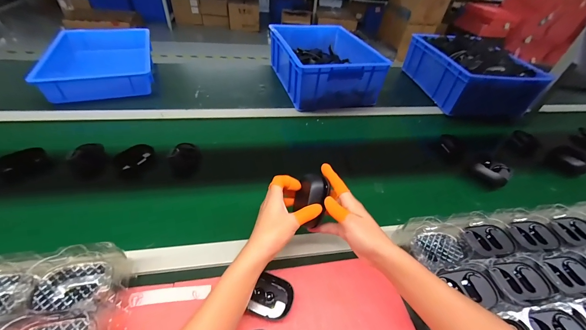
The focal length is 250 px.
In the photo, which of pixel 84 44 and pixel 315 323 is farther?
pixel 84 44

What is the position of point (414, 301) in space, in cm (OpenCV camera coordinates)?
(15.8, 17.8, 32.8)

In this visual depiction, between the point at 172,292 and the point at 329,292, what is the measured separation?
24.2cm

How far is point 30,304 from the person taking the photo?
31.6cm

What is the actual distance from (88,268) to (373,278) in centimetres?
42.5

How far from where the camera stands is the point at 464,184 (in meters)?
0.73

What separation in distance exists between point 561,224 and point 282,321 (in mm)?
574

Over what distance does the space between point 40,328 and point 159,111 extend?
1.777 ft

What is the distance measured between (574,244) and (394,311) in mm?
375

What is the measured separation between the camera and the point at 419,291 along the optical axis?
31.8 centimetres

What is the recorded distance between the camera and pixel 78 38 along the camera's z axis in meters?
0.93

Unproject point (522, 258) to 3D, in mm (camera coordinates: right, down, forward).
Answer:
(390, 158, 428)

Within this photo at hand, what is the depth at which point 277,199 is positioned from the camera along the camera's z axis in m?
0.38

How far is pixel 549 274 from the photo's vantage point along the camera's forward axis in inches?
16.23

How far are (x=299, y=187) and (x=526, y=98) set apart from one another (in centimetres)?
83.5

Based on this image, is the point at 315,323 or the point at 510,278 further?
the point at 510,278

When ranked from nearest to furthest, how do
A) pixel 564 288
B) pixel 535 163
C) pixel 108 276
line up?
1. pixel 108 276
2. pixel 564 288
3. pixel 535 163

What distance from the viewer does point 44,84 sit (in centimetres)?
65.2

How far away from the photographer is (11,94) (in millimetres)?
909

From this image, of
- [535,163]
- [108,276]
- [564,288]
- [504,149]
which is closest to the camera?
[108,276]

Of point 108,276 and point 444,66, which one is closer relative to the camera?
point 108,276

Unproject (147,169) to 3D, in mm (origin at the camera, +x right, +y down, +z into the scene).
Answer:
(-326, 10, 564)

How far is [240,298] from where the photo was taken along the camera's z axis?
32.2cm
